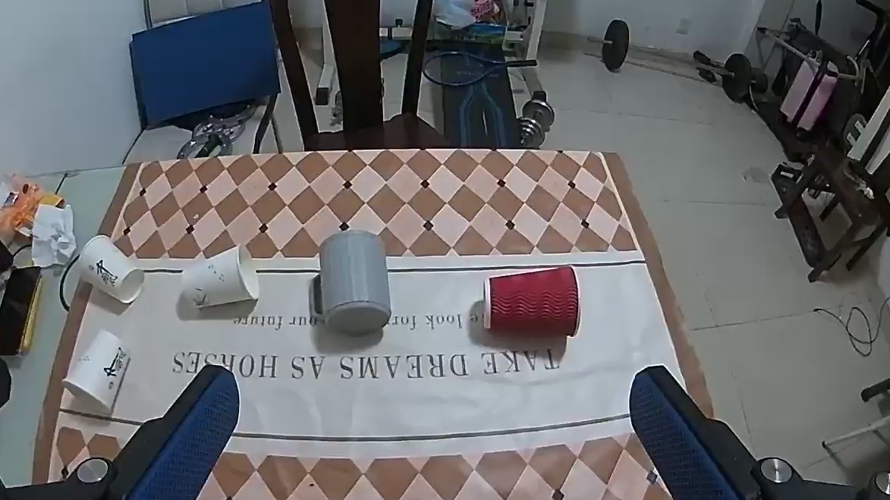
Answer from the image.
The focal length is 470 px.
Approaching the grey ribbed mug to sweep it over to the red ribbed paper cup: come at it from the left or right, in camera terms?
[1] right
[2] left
[2]

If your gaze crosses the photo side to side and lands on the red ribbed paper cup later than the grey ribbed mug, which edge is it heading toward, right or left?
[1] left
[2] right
[2]

